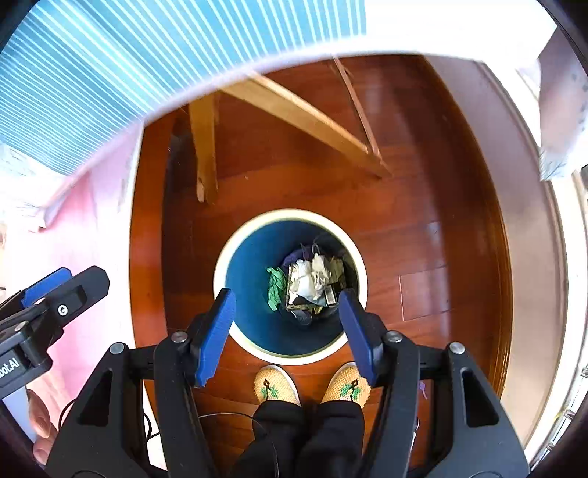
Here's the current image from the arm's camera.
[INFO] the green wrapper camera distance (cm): 53.6
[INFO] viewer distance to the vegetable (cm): Not in the image.
